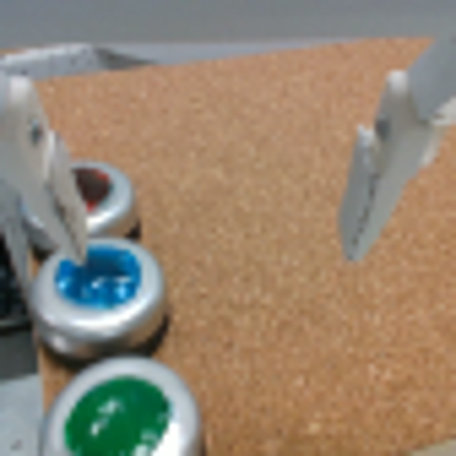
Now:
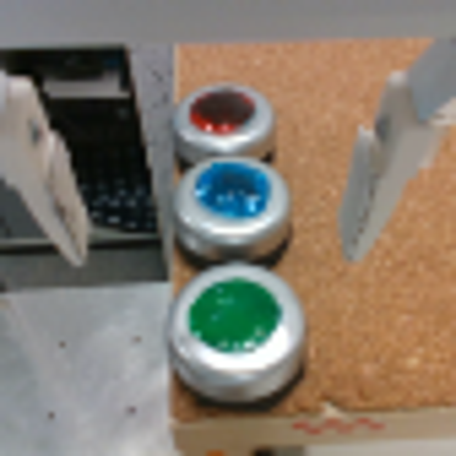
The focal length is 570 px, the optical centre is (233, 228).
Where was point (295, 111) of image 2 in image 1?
[155, 180]
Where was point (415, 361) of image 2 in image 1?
[316, 426]
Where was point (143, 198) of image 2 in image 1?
[6, 280]
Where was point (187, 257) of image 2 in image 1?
[56, 360]
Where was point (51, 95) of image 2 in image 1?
out of view
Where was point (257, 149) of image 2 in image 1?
[122, 225]
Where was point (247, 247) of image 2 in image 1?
[123, 337]
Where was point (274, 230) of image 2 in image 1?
[151, 312]
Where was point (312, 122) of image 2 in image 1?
[174, 189]
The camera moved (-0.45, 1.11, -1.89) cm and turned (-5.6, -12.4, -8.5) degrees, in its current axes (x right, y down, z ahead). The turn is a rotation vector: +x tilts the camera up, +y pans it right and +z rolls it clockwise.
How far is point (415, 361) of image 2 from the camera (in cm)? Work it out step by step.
Same point in image 1: (316, 426)
Lens distortion: small
With the camera's turn undone = (316, 426) rotated by (5.6, 12.4, 8.5) degrees = (416, 393)
Shift in y = 393 − 361 = 32 px
Pixels from centre = 393 − 228 = 165 px
Depth = (focal length × move down − pixels from centre × move ahead) / shift = (570 × 1.11 − 165 × (-1.89)) / 32 = (632.7 − (-311.85)) / 32 = 944.55 / 32 = 29.5 cm
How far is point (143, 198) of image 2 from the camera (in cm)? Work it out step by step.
Same point in image 1: (6, 280)
Lens distortion: small
With the camera's turn undone = (6, 280) rotated by (5.6, 12.4, 8.5) degrees = (139, 200)
Shift in x = 139 − 143 = -4 px, too small to triangulate
Estimated depth ≈ 187.1 cm
